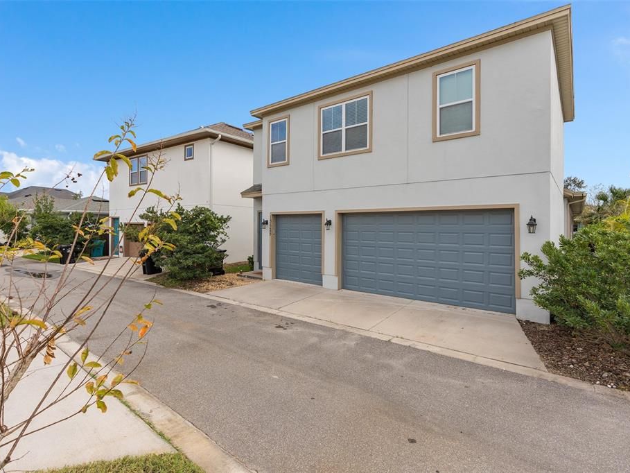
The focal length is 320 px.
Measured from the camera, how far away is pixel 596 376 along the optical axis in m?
4.42

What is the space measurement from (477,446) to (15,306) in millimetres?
10766

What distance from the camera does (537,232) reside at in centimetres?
686

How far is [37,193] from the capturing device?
21.2m

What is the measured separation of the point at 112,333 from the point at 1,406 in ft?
17.0

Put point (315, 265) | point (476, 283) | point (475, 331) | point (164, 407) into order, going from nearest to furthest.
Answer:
point (164, 407), point (475, 331), point (476, 283), point (315, 265)

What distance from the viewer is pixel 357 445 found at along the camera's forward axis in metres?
3.17

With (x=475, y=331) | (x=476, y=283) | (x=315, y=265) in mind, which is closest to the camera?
(x=475, y=331)

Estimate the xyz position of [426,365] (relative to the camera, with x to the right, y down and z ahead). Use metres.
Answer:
(1.72, 1.99, 4.93)

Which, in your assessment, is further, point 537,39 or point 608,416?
point 537,39

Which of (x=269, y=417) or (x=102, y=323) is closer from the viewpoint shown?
(x=269, y=417)

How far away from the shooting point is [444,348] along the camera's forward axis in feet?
18.3

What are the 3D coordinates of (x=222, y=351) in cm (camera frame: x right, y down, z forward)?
(-153, 193, 547)

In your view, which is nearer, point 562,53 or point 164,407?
point 164,407

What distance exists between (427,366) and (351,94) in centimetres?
789

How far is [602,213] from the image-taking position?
817 inches

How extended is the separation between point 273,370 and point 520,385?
3.42 metres

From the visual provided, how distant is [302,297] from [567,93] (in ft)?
34.0

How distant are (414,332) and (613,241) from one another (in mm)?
3492

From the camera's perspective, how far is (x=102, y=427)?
11.1 ft

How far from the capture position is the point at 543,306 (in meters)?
5.57

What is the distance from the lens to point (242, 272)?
1294 cm

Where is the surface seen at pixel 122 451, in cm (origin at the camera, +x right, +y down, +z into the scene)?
(-175, 195, 301)
